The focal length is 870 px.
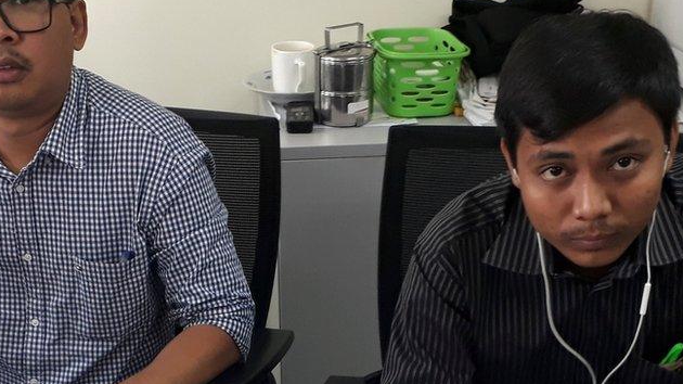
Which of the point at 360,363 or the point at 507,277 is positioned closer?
the point at 507,277

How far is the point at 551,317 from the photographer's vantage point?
1.15 metres

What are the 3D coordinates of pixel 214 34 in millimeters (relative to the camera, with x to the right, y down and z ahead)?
(-334, -413, 2256)

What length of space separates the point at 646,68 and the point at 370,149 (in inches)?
39.8

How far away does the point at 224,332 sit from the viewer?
4.31ft

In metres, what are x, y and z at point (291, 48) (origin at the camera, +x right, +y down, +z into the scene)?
(-0.13, -0.36, 2.15)

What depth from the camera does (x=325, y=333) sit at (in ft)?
6.87

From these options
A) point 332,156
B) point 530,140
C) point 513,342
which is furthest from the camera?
point 332,156

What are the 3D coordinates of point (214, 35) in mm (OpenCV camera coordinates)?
(-334, -411, 2258)

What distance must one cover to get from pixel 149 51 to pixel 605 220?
1562mm

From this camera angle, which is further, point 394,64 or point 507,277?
point 394,64

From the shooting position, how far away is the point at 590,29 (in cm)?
102

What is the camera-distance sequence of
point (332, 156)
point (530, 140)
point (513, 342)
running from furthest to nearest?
1. point (332, 156)
2. point (513, 342)
3. point (530, 140)

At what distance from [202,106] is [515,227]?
1.36m

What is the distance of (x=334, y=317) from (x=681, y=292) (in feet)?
3.39

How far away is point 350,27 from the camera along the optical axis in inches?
89.6

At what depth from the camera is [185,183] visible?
131cm

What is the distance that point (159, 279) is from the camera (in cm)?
138

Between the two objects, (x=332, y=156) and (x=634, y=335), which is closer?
(x=634, y=335)

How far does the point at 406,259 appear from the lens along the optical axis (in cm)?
145

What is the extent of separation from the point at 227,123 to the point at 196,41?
86cm

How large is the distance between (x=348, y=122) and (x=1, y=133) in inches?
36.3

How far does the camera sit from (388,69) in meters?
2.09
